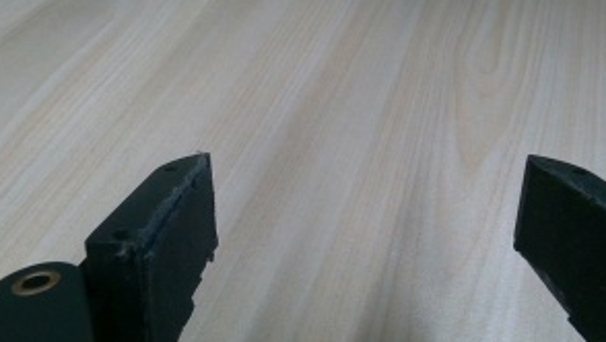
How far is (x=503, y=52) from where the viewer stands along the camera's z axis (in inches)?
7.61

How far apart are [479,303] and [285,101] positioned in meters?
0.10

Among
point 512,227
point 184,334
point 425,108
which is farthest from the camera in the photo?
point 425,108

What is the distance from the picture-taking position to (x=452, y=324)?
12.8 centimetres

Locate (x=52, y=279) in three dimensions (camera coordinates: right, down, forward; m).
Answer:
(-0.036, 0.016, 0.067)

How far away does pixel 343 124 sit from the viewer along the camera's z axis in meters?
0.17

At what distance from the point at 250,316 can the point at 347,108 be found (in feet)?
0.28

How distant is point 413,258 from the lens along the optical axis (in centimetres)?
13.9

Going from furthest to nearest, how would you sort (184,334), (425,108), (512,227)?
(425,108)
(512,227)
(184,334)

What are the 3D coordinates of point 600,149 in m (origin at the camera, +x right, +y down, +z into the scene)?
(0.115, -0.008, 0.165)

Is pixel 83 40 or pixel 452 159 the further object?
pixel 83 40

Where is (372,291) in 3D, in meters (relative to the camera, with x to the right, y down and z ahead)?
(0.021, 0.036, 0.133)

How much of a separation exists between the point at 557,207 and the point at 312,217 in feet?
0.25

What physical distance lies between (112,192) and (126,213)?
8.2 centimetres

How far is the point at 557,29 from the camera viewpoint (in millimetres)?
204

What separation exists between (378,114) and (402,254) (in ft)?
0.19

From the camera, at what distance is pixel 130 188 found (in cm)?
15.0

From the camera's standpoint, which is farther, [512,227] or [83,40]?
[83,40]

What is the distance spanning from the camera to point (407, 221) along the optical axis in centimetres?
14.6

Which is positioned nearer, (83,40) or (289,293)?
(289,293)

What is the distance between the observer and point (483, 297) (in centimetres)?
13.3

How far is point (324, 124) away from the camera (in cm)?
16.7
